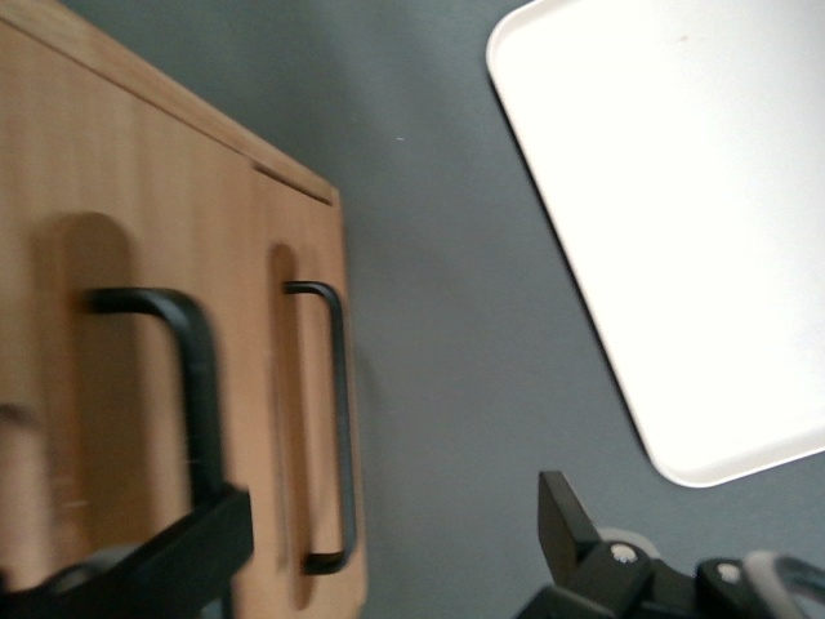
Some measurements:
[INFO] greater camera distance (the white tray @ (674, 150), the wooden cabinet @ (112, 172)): The white tray.
